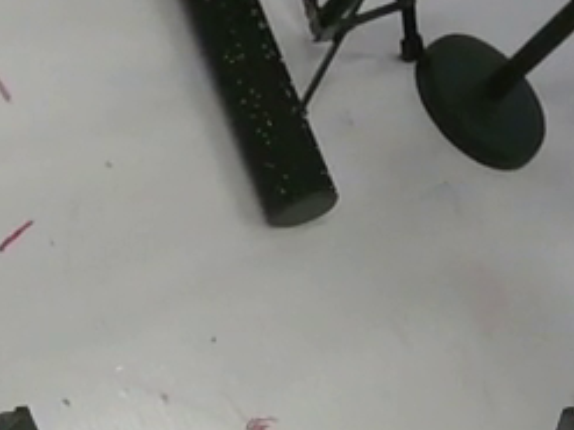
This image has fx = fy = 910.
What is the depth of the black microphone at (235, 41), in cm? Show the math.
True size ≈ 3.8 cm
Endpoints: (204, 53), (267, 30)
Apparent size = √((267 − 204)² + (53 − 30)²) = 67 px
Depth = focal length × true size / apparent size = 910 × 3.8 / 67 = 51.6 cm
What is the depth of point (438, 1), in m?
0.69
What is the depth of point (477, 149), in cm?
62.5
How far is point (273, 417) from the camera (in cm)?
44.7
